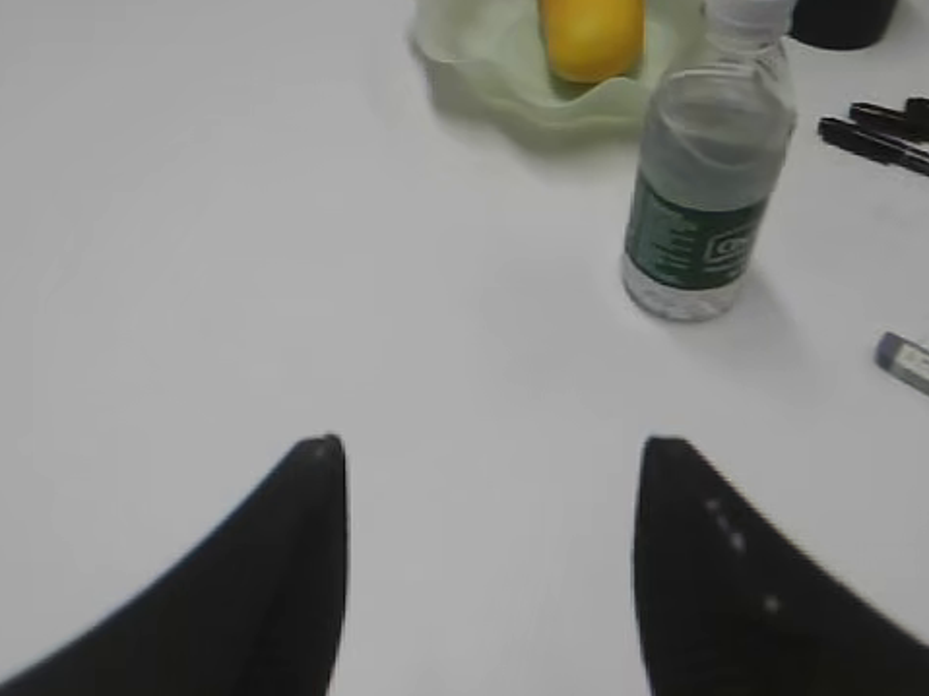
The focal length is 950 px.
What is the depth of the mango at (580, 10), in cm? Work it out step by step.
True span ≈ 6.0 cm
Edges: (540, 10), (642, 10)
Apparent span = 642 − 540 = 102 px
Depth = focal length × true span ÷ apparent span = 950 × 6.0 ÷ 102 = 55.9 cm
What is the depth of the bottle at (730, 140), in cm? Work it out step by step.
True span ≈ 5.6 cm
Edges: (646, 117), (784, 155)
Apparent span = √((784 − 646)² + (155 − 117)²) = 143 px
Depth = focal length × true span ÷ apparent span = 950 × 5.6 ÷ 143 = 37.2 cm
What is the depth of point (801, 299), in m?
0.457
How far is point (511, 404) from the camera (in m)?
0.412
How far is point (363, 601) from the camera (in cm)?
35.2
